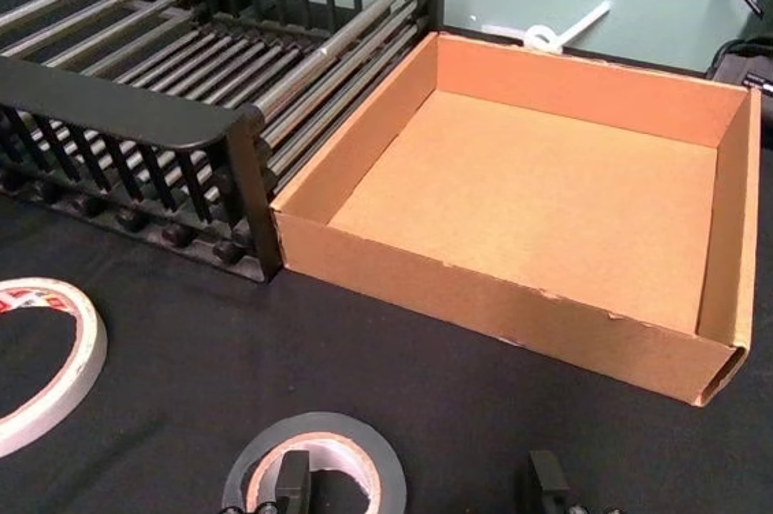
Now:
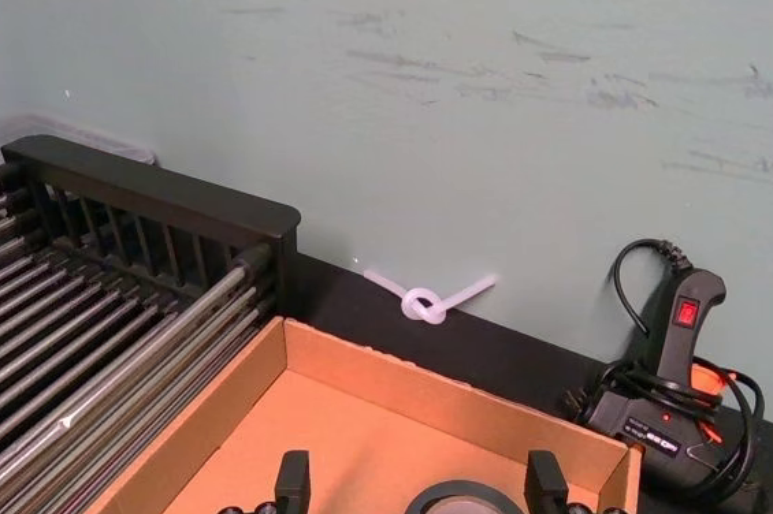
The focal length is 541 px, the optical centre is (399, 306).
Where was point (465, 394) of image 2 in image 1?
[602, 71]
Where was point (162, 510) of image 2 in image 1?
[370, 167]
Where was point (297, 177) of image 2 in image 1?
out of view
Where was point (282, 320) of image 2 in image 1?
[436, 35]
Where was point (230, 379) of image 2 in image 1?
[407, 71]
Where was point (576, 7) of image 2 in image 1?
out of view
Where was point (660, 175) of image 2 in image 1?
out of view
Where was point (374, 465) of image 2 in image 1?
[526, 139]
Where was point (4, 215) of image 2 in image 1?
out of view
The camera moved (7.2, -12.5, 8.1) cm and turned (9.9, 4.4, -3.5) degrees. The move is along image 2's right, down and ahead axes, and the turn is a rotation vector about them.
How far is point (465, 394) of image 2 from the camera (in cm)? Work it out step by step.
Match in image 1: (602, 71)
Lens distortion: small
Corrected for the turn = (602, 71) rotated by (-9.9, -4.4, 3.5) degrees = (556, 190)
Shift in y = 190 - 394 = -204 px
Pixels from centre = 190 - 306 = -116 px
Depth = (focal length · move down - pixels from centre · move ahead) / shift = (541 · (-12.5) - (-116) · 8.1) / (-204) = (-6762.5 - (-939.6)) / (-204) = -5822.9 / (-204) = 28.5 cm
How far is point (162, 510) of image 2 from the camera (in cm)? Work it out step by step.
Match in image 1: (370, 167)
Lens distortion: small
Corrected for the turn = (370, 167) rotated by (-9.9, -4.4, 3.5) degrees = (335, 260)
Shift in y = 260 - 510 = -250 px
Pixels from centre = 260 - 306 = -46 px
Depth = (focal length · move down - pixels from centre · move ahead) / shift = (541 · (-12.5) - (-46) · 8.1) / (-250) = (-6762.5 - (-372.6)) / (-250) = -6389.9 / (-250) = 25.6 cm
